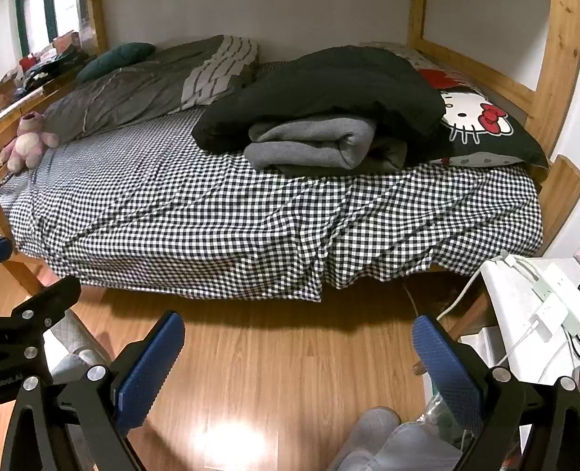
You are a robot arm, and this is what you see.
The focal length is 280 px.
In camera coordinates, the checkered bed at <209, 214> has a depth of 59.7cm.
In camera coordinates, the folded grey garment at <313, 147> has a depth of 52.7cm.
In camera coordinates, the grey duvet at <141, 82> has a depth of 97.8cm.
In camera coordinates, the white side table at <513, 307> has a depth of 32.7cm.
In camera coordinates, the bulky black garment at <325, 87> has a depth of 46.3cm.
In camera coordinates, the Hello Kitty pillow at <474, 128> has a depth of 52.1cm.
